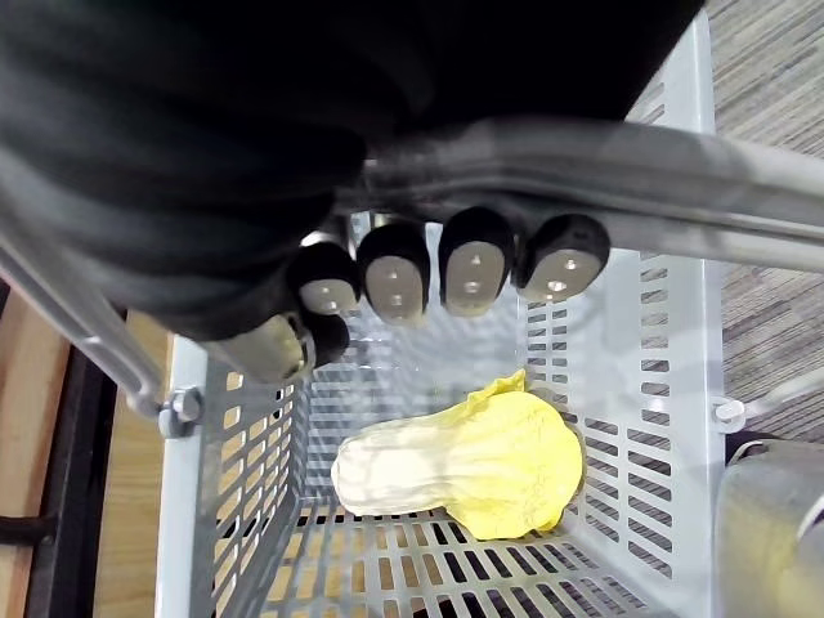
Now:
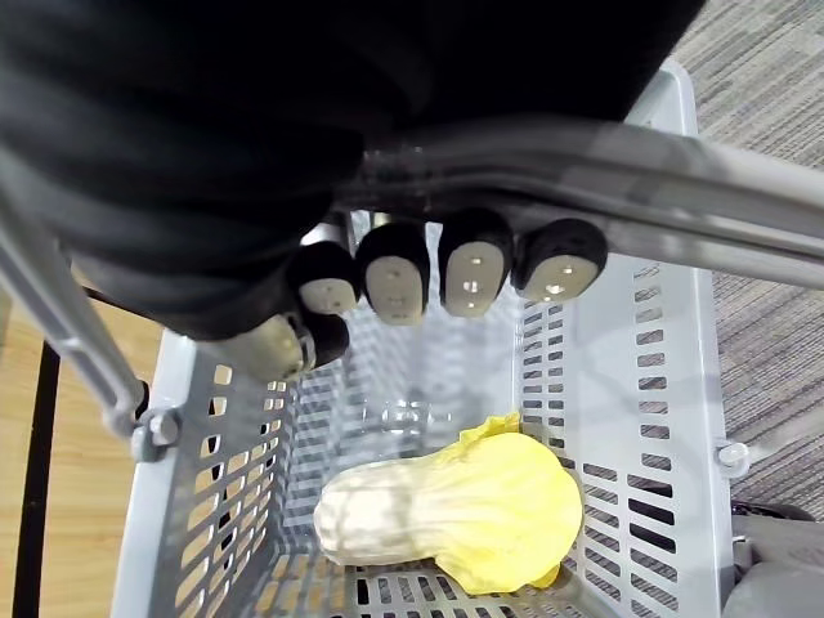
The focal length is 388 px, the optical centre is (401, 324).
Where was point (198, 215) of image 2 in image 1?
on the gripper
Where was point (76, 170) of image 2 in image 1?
on the gripper
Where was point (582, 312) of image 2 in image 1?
hidden
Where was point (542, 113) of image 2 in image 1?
on the gripper
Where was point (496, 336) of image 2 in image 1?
hidden
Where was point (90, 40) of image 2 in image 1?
on the gripper
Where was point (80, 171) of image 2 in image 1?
on the gripper
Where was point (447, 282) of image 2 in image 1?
on the gripper
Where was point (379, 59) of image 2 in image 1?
on the gripper
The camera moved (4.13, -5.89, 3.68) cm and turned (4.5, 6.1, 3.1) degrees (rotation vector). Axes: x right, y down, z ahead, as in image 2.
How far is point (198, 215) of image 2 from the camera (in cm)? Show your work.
Match in image 1: it moves with the camera, so can't triangulate
Estimated depth ≈ 5.6 cm
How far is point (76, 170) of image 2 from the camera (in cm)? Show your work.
Match in image 1: it moves with the camera, so can't triangulate
Estimated depth ≈ 4.8 cm
